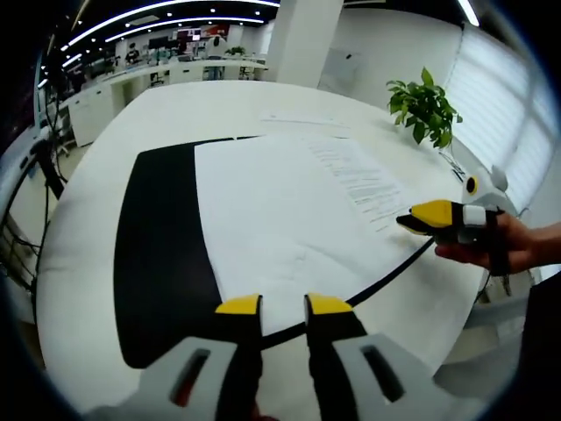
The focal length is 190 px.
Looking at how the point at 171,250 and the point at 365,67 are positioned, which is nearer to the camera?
the point at 171,250

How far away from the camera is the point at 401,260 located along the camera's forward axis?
191mm

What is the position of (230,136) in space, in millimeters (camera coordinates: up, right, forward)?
(141, -100, 322)

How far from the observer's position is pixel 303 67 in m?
2.19

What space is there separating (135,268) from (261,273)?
0.13 meters

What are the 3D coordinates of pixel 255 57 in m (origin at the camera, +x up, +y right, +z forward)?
(4.374, -0.779, 3.898)

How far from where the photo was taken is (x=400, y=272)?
0.635ft

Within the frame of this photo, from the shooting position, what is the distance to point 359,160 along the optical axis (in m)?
0.35

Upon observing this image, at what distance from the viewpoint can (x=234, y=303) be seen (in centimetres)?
9.4

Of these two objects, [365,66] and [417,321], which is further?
[365,66]

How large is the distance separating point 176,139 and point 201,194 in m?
0.17

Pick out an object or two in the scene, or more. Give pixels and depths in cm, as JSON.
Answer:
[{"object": "blank page", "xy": [280, 228], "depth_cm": 19.9}]

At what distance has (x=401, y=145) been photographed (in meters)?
0.57

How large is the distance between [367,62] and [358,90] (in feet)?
1.83

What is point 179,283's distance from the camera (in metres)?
0.14

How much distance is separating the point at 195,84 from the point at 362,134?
29.33 inches

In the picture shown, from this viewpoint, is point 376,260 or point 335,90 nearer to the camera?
point 376,260

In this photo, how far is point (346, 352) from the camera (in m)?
0.05
